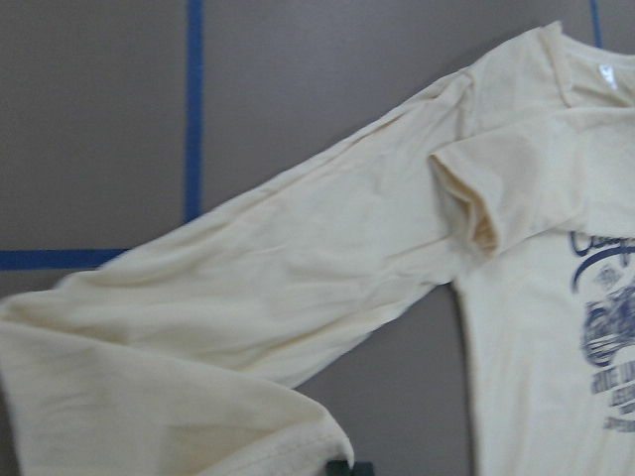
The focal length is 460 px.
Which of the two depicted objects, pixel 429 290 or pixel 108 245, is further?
pixel 429 290

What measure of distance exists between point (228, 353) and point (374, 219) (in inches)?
5.24

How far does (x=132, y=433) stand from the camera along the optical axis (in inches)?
9.29

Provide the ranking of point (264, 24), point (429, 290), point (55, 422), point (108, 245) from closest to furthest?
point (55, 422) → point (108, 245) → point (264, 24) → point (429, 290)

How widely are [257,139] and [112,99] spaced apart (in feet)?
0.283

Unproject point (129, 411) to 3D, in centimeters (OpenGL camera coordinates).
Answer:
(-9.6, -8.8, -23.6)

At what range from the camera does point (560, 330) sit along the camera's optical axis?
383mm

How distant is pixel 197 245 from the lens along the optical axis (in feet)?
0.870

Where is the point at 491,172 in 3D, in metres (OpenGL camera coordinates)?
(0.137, 0.053, -0.362)

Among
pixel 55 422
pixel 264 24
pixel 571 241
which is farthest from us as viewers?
pixel 571 241

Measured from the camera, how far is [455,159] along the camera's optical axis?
354 millimetres

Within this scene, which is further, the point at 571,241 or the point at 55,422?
the point at 571,241

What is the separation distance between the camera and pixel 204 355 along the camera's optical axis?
25.8 cm

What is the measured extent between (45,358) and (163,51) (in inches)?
7.27

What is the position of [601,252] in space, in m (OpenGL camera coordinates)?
(0.257, -0.011, -0.415)

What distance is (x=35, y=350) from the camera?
0.742 ft

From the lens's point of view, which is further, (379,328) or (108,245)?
(379,328)

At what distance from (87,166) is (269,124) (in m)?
0.111

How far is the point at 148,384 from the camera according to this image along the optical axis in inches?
9.43

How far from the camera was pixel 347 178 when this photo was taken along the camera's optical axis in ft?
1.036

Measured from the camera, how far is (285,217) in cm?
29.1

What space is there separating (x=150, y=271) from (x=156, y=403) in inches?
2.74

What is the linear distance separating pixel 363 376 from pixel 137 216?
173mm
